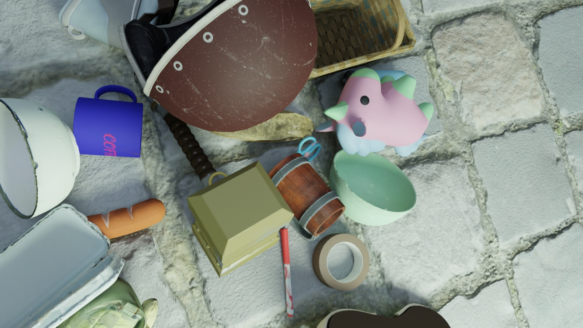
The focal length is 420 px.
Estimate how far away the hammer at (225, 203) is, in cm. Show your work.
Edges: (148, 97), (246, 262)
Actual size across the line of sight ≈ 27.8 cm
Size in the image = √((246 - 148)² + (262 - 97)²) = 192 px
Distance from the camera = focal length · actual size / size in the image = 420 · 27.8 / 192 = 60.8 cm
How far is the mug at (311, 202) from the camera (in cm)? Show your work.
Edges: (278, 163), (329, 226)
Actual size across the line of sight ≈ 13.0 cm
Size in the image = √((329 - 278)² + (226 - 163)²) = 81 px
Distance from the camera = focal length · actual size / size in the image = 420 · 13.0 / 81 = 67.4 cm
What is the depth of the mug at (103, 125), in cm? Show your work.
Edges: (107, 85), (107, 155)
Actual size across the line of sight ≈ 10.2 cm
Size in the image = 155 - 85 = 70 px
Distance from the camera = focal length · actual size / size in the image = 420 · 10.2 / 70 = 61.2 cm
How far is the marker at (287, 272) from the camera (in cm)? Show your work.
Edges: (283, 228), (290, 317)
Actual size across the line of sight ≈ 14.7 cm
Size in the image = √((290 - 283)² + (317 - 228)²) = 89 px
Distance from the camera = focal length · actual size / size in the image = 420 · 14.7 / 89 = 69.4 cm
